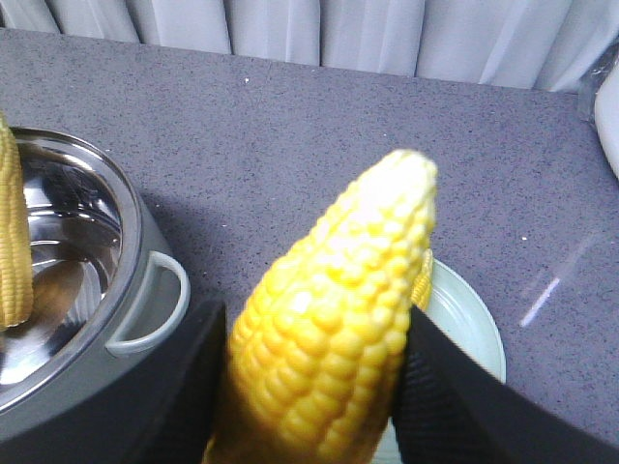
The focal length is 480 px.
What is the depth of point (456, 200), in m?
0.520
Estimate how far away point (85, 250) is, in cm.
43.2
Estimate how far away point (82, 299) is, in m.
0.427
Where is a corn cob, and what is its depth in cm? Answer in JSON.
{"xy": [368, 222], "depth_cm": 10.2}
